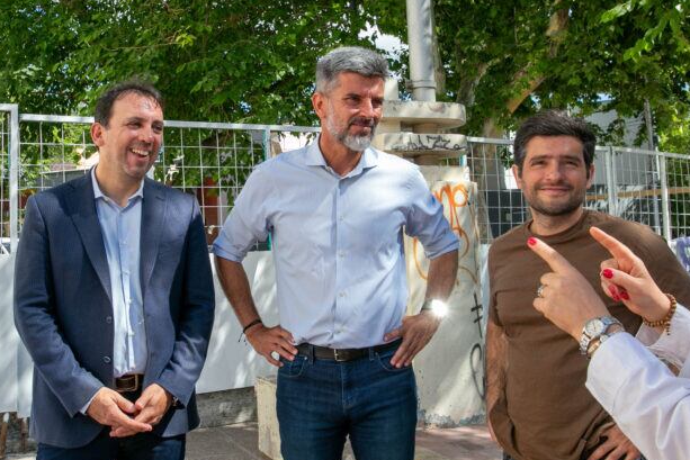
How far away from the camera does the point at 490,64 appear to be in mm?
13125

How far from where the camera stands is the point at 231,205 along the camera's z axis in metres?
6.80

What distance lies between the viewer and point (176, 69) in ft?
40.1

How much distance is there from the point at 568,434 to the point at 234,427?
4973 millimetres

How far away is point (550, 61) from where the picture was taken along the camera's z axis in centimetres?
1222

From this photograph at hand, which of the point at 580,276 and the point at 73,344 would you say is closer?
the point at 580,276

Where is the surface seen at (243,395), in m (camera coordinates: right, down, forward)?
(-0.89, 1.44, 7.31)

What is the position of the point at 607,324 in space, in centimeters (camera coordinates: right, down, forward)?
(53, 19, 174)

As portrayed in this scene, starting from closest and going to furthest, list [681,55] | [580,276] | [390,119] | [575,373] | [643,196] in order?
1. [580,276]
2. [575,373]
3. [390,119]
4. [643,196]
5. [681,55]

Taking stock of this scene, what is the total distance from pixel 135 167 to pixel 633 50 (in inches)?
241

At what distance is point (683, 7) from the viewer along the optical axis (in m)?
7.73

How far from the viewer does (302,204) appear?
326 centimetres

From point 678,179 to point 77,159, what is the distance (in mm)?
8127

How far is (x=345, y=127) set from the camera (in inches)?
127

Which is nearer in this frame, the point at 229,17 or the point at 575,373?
the point at 575,373

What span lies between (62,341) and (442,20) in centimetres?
1123

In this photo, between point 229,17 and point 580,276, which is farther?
point 229,17

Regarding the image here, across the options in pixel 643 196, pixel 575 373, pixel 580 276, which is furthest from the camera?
pixel 643 196

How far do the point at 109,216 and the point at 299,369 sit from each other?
0.92m

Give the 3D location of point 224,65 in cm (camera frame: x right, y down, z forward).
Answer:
(-171, -234, 1161)

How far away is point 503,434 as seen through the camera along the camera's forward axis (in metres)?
2.82

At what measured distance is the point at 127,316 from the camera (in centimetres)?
302

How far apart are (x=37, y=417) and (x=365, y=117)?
164 centimetres
